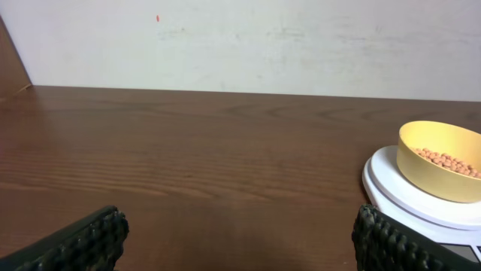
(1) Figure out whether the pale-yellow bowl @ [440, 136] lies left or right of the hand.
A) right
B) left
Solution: A) right
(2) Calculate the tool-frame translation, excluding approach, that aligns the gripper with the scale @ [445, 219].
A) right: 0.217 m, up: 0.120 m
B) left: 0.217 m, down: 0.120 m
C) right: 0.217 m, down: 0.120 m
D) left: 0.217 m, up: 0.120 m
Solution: C) right: 0.217 m, down: 0.120 m
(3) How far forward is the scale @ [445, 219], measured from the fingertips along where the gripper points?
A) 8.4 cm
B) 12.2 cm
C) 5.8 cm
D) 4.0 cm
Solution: B) 12.2 cm
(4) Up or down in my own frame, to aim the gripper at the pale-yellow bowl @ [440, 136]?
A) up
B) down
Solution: B) down
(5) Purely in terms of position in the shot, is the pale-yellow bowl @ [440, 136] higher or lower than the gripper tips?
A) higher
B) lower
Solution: A) higher
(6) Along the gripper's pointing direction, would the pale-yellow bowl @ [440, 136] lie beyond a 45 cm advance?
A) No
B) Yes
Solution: A) No
